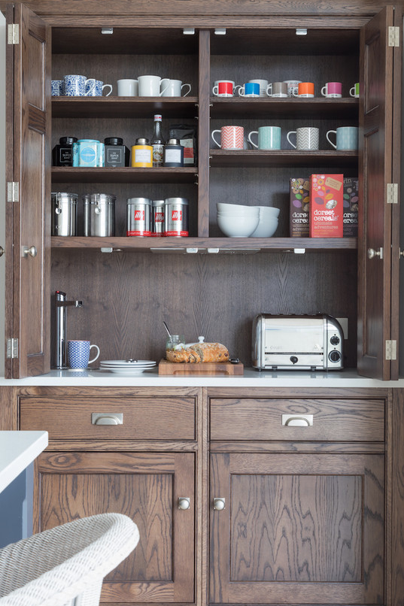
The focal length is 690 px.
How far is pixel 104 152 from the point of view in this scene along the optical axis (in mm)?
2616

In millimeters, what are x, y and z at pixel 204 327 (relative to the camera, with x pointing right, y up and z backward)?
(9, -101, -2837)

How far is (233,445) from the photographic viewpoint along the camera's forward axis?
7.68 ft

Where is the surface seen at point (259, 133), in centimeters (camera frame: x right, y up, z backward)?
(22, 64, -262)

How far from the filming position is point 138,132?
283 cm

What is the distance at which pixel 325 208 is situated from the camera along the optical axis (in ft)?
8.42

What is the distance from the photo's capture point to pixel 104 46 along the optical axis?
271 centimetres

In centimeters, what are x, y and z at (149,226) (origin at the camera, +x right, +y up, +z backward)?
(-20, 29, -265)

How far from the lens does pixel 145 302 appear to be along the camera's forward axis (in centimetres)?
283

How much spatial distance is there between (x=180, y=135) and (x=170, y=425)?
1.14 metres

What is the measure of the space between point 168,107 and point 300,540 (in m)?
1.65

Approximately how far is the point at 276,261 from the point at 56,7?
1.27m

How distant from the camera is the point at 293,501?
2.35m

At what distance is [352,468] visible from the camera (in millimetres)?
2346

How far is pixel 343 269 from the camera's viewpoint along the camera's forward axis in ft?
9.30

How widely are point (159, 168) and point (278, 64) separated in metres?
0.74

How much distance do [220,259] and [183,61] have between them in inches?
32.4

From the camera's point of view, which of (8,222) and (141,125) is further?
(141,125)

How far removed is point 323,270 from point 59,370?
3.74 feet

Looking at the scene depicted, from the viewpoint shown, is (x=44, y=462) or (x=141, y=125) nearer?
(x=44, y=462)

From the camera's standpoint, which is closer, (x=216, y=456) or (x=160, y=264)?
(x=216, y=456)
